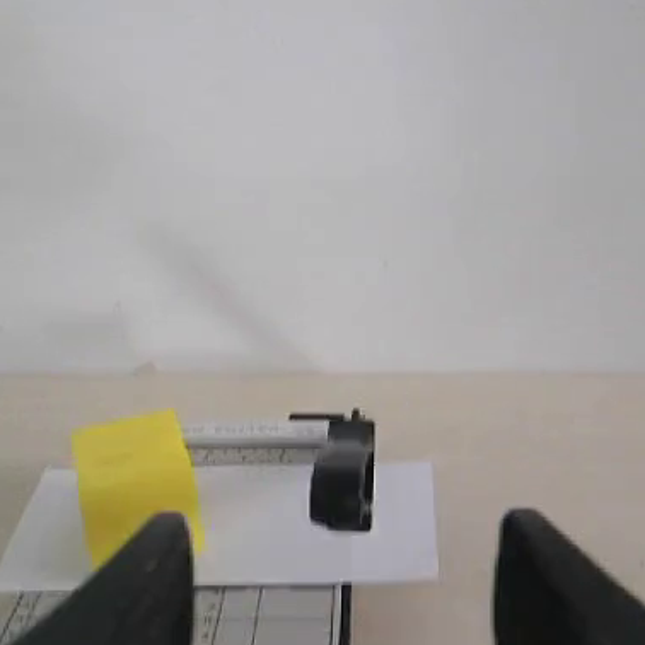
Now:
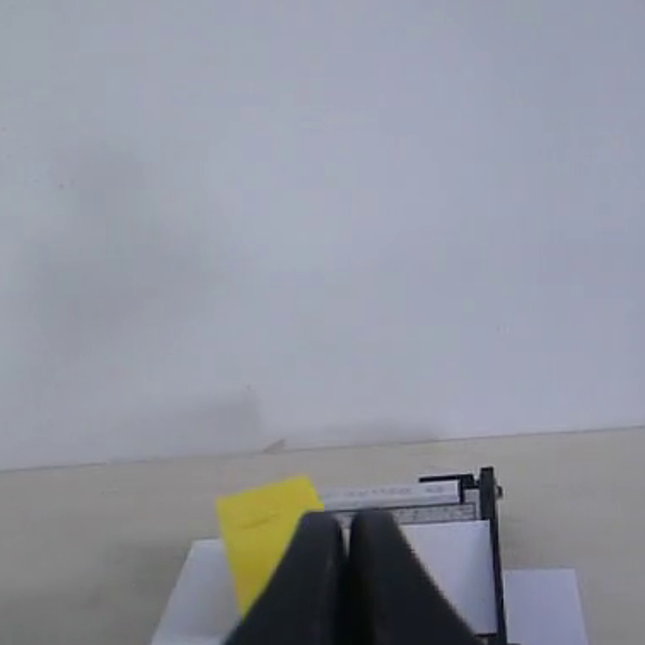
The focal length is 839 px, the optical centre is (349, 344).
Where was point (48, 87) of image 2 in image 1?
out of view
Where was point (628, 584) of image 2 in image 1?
[488, 531]
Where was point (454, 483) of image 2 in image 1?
[325, 424]
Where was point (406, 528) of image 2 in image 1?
[270, 470]
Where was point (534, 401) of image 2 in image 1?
[413, 341]
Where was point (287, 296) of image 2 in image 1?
[163, 212]
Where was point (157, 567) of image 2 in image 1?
[4, 494]
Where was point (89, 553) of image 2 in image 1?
out of view
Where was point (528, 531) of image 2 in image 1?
[395, 473]
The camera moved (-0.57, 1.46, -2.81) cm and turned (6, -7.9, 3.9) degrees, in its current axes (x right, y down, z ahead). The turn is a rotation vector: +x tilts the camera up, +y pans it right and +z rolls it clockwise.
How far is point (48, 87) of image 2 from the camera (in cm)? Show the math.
Match in image 1: out of view, so can't triangulate
Estimated depth ≈ 65.7 cm
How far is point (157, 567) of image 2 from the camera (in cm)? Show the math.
Match in image 1: (4, 494)
Lens distortion: small
Corrected for the turn = (4, 494) rotated by (-6, 7.9, -3.9) degrees = (139, 597)
Parallax in y = 597 - 567 = 30 px
Pixels from centre = 597 - 344 = 253 px
Depth = (focal length * move down - pixels from centre * move ahead) / parallax = (839 * 1.46 - 253 * (-2.81)) / 30 = (1224.94 - (-710.93)) / 30 = 1935.87 / 30 = 64.5 cm
